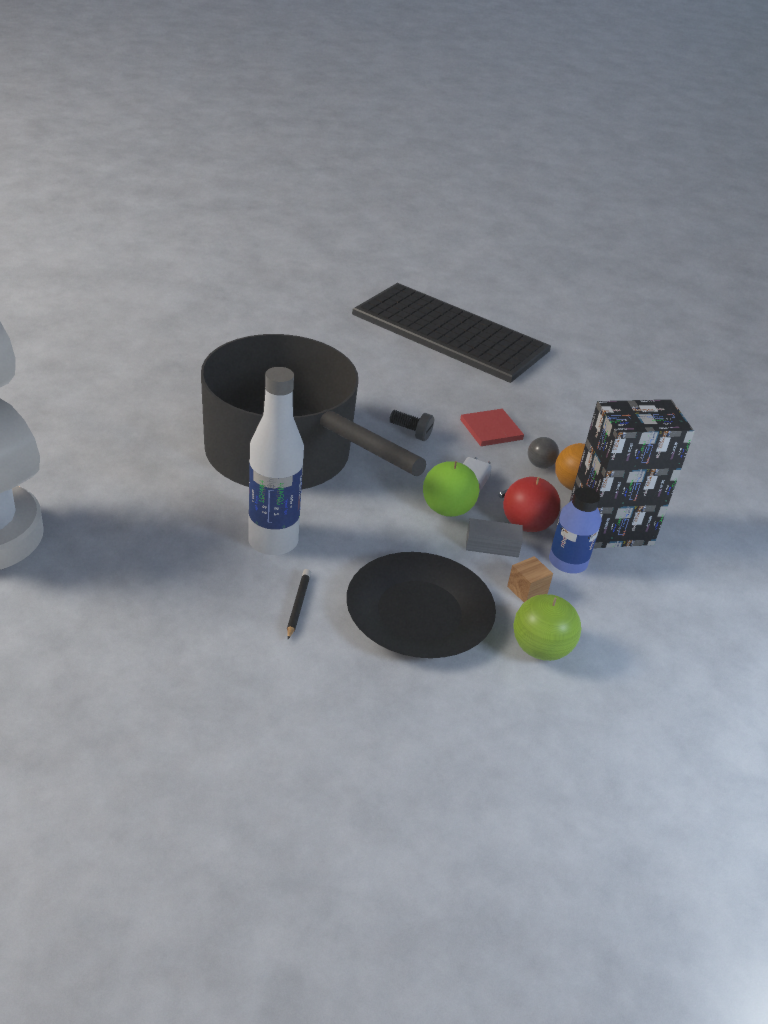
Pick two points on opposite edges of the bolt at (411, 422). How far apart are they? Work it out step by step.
Physical size ≈ 6.3 cm
Opposite edges: (390, 415), (431, 429)
Apparent size = sqrt((431 - 390)^2 + (429 - 415)^2) = 43 px
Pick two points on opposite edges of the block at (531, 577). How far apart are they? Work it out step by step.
Physical size ≈ 4.8 cm
Opposite edges: (515, 594), (544, 565)
Apparent size = sqrt((544 - 515)^2 + (594 - 565)^2) = 41 px
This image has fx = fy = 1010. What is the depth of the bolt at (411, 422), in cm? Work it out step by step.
Distance from the camera = focal length * physical size / apparent size = 1010 * 6.3 / 43 = 148.0 cm
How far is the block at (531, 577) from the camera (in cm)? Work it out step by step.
Distance from the camera = focal length * physical size / apparent size = 1010 * 4.8 / 41 = 118.2 cm
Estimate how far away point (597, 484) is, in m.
1.208
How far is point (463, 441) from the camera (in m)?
1.416
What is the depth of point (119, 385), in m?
1.439
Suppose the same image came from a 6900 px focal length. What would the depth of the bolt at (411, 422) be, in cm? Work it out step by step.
Distance from the camera = focal length * physical size / apparent size = 6900 * 6.3 / 43 = 1010.9 cm
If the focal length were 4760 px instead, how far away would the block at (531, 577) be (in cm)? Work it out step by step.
Distance from the camera = focal length * physical size / apparent size = 4760 * 4.8 / 41 = 557.3 cm
